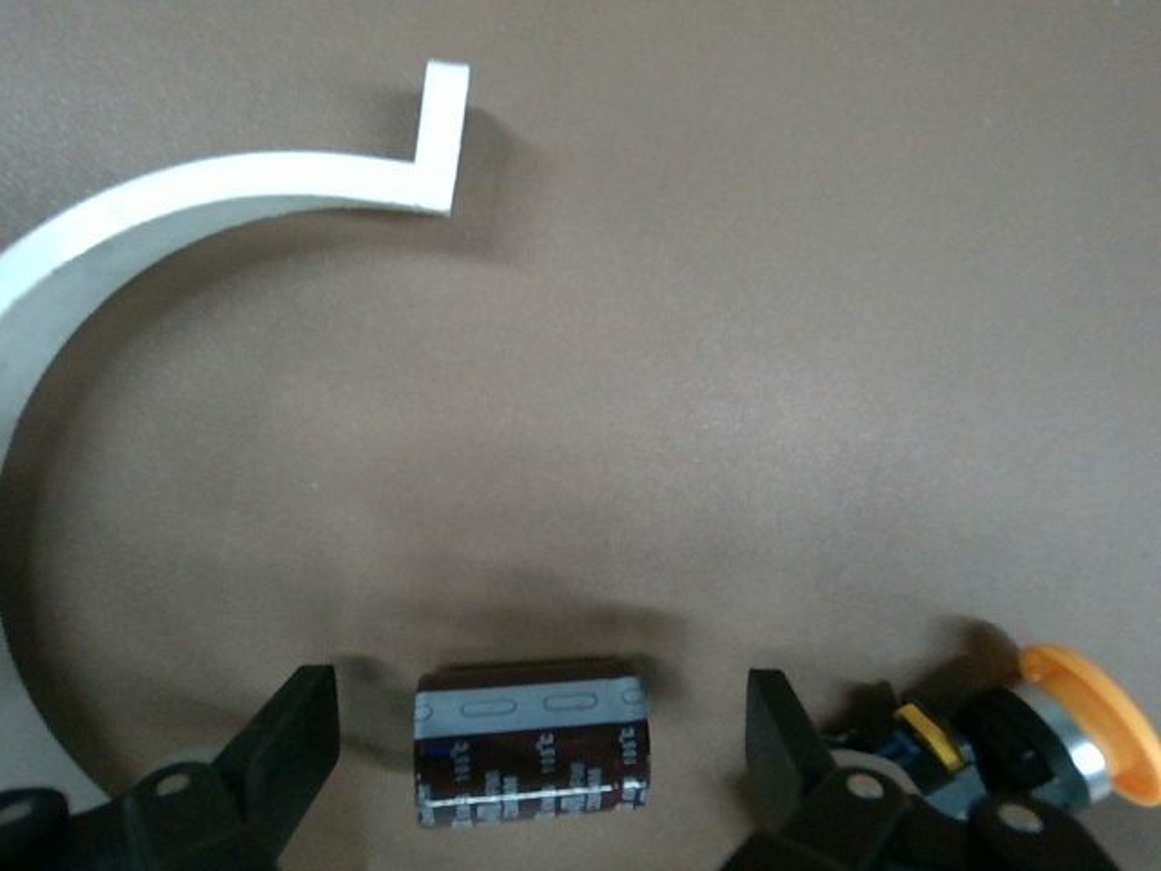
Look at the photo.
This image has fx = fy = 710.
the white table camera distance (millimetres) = White table not visible
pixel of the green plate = Green plate not found
